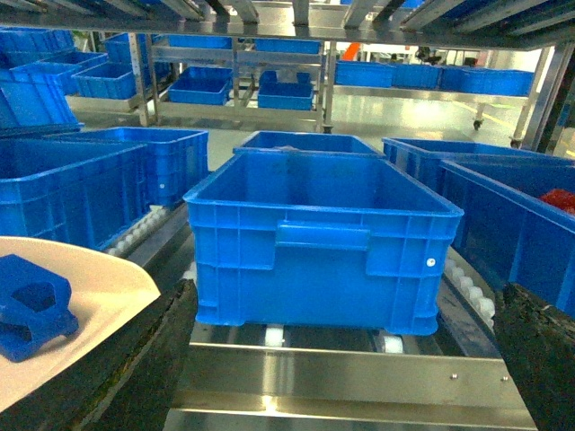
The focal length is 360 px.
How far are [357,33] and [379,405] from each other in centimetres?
97.6

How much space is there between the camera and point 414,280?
434 millimetres

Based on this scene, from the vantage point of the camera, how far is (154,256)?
619 mm

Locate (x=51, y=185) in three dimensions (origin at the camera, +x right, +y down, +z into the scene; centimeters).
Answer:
(-33.7, -5.2, 49.7)

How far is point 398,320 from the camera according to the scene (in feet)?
1.49

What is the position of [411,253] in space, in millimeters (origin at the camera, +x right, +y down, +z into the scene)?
(137, 36, 421)

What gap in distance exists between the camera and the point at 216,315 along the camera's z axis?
449 millimetres

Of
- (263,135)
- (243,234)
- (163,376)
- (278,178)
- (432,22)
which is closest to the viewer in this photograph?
(163,376)

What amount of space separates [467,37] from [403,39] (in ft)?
0.59

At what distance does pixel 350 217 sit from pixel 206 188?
0.19 meters

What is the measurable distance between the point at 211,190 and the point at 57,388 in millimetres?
440

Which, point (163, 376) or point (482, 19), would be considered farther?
point (482, 19)

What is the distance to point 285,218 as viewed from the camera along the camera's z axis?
1.317 ft

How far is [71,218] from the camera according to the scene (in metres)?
0.55

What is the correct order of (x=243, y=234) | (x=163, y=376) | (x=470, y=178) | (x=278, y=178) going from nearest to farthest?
1. (x=163, y=376)
2. (x=243, y=234)
3. (x=470, y=178)
4. (x=278, y=178)

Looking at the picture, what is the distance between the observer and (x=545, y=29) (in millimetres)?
923

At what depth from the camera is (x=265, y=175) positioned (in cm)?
82.3

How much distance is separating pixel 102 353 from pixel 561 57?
121.3 centimetres

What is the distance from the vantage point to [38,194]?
1.543ft

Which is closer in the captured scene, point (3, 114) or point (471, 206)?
point (471, 206)

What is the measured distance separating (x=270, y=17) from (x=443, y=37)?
0.49 meters

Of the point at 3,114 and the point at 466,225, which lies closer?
the point at 466,225

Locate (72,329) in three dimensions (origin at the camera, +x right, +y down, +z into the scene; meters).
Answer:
(-0.183, 0.088, 0.295)
